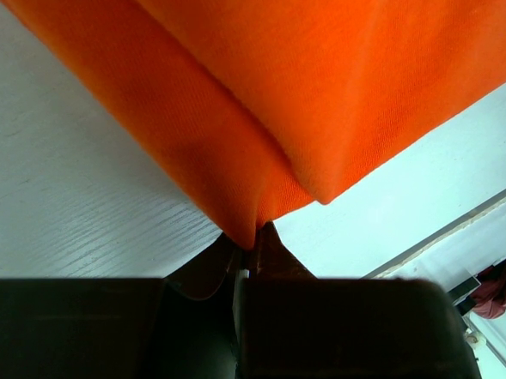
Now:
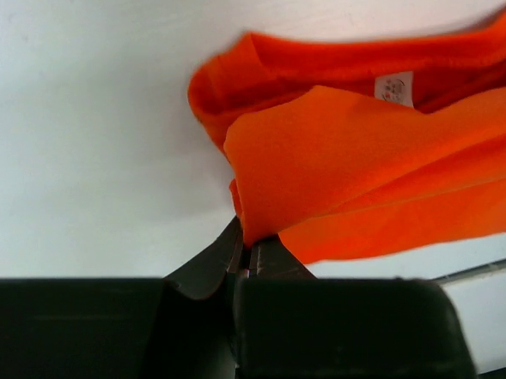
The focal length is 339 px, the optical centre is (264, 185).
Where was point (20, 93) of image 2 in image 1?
out of view
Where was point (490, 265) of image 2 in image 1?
[470, 212]
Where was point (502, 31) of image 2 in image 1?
out of view
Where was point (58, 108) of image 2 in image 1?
out of view
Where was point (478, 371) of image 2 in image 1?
[444, 291]
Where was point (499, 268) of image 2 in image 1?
[479, 212]
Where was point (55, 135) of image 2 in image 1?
out of view
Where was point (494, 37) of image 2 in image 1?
out of view
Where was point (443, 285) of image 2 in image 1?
[424, 249]
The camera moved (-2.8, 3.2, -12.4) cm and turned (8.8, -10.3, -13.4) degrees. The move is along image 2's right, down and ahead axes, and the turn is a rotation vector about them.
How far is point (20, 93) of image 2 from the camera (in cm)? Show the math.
Same point in image 1: out of view, so can't triangulate
Depth ≈ 17.6 cm
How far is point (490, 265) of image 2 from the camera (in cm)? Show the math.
Same point in image 1: (470, 212)
Lens distortion: small
With the camera's turn undone = (470, 212) rotated by (-8.8, 10.3, 13.4) degrees = (554, 337)
Parallax in y = 337 - 265 = 72 px
Pixels from centre = 337 - 185 = 152 px
Depth = (focal length * move down - pixels from centre * move ahead) / parallax = (339 * 3.2 - 152 * (-12.4)) / 72 = (1084.8 - (-1884.8)) / 72 = 2969.6 / 72 = 41.2 cm
